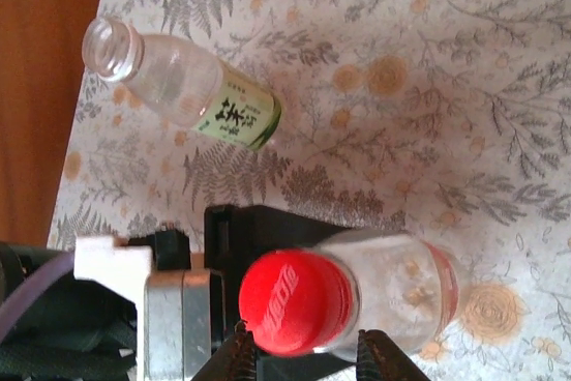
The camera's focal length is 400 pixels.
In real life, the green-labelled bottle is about 17.2 cm long.
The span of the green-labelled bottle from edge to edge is 6.0 cm.
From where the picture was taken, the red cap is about 10.9 cm away.
